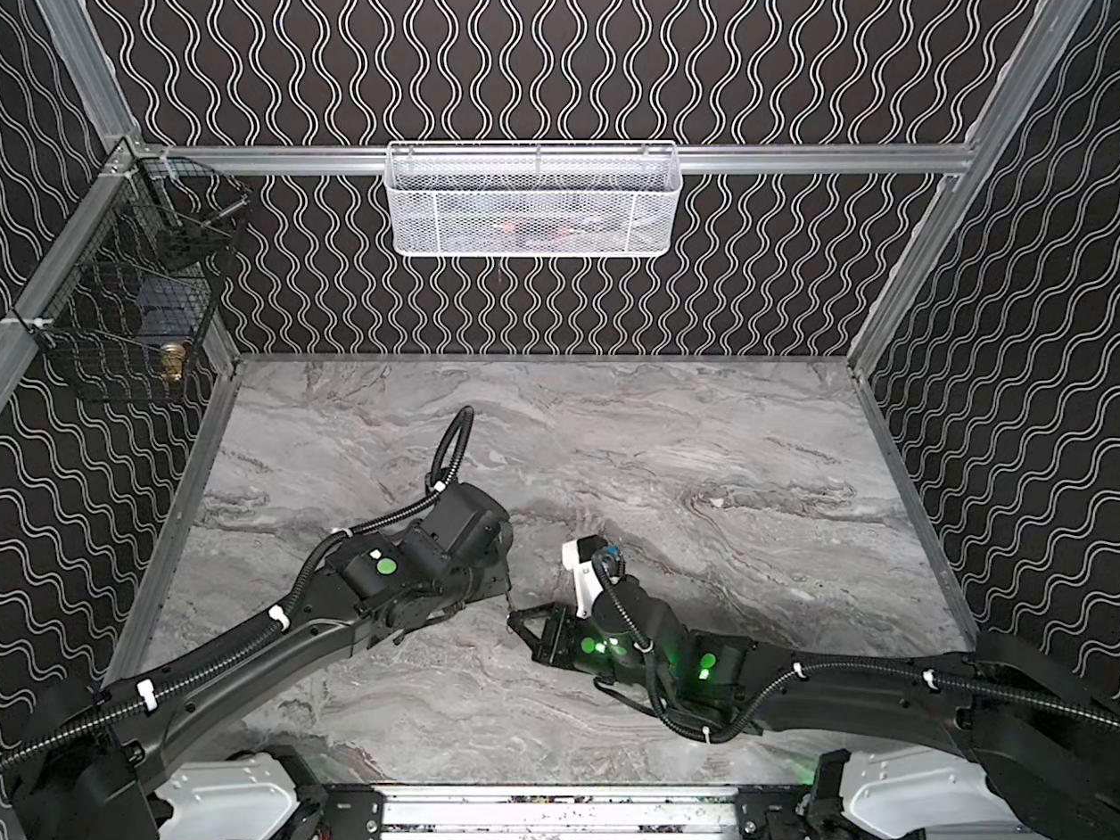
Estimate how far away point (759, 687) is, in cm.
56.6
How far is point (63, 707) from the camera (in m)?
0.419
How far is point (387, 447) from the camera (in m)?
1.097
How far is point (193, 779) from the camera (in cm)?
53.2
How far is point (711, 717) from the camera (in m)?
0.595
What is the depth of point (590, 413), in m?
1.147
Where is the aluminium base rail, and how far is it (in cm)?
(499, 825), 77.1 cm
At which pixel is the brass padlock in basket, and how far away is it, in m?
(171, 354), 0.821 m
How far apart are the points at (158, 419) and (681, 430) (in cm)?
84.2
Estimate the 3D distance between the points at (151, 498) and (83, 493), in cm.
16.5
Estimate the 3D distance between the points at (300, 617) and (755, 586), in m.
0.682
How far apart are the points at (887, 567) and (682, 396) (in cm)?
41.3
